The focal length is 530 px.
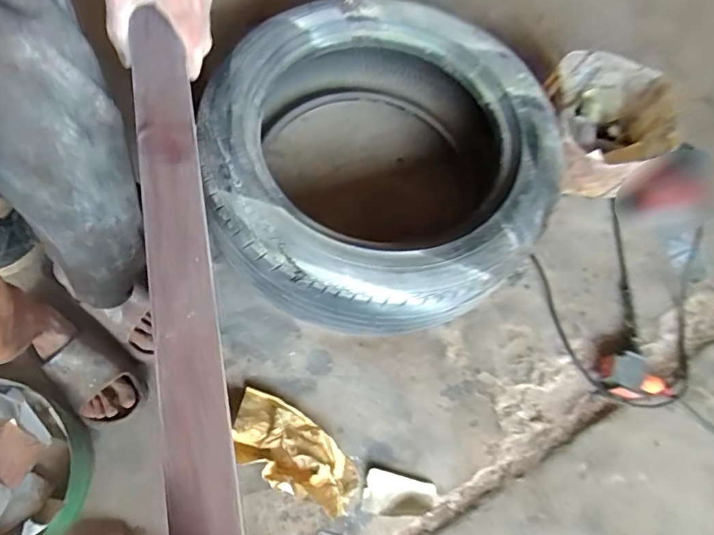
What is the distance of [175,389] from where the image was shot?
1.181 ft

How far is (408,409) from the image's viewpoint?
0.899 meters

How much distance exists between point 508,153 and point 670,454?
0.569 m

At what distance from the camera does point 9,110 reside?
42.2 centimetres

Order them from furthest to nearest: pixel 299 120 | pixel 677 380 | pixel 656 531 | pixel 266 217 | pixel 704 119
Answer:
pixel 704 119, pixel 299 120, pixel 677 380, pixel 656 531, pixel 266 217

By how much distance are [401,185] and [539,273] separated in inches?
12.03

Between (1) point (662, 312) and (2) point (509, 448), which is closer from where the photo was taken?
(2) point (509, 448)

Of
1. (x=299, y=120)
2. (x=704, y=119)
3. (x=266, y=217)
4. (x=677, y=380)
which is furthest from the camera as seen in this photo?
(x=704, y=119)

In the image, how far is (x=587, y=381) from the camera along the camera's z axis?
977mm

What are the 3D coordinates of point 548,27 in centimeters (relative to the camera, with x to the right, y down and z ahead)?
(42.9, -54.6, 132.6)

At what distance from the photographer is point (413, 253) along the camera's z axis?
2.597 feet

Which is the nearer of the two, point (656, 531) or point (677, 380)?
point (656, 531)

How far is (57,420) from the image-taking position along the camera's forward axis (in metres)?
0.744

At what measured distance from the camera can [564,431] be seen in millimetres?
937

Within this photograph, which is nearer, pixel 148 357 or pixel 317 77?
pixel 148 357

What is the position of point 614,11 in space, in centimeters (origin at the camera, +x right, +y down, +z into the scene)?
(62.3, -62.7, 145.0)

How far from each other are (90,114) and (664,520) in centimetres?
100.3

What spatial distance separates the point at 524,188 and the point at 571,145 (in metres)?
0.158

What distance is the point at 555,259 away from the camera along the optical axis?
1.063 metres

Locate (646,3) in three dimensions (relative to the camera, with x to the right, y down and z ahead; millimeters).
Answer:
(692, -635, 1438)

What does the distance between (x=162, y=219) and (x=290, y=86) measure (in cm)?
81.5

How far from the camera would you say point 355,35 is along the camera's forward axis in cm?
97.1

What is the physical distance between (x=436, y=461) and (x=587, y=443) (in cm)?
26.7
